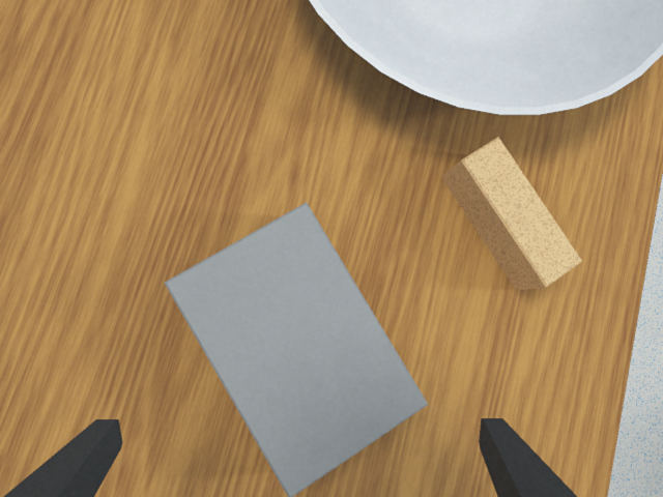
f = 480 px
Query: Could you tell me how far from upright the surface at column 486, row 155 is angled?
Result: 90 deg.
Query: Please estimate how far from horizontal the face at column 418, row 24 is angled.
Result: 1 deg.
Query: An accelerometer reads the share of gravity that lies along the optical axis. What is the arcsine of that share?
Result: 80 deg.
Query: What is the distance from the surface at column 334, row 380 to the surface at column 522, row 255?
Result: 90 mm.
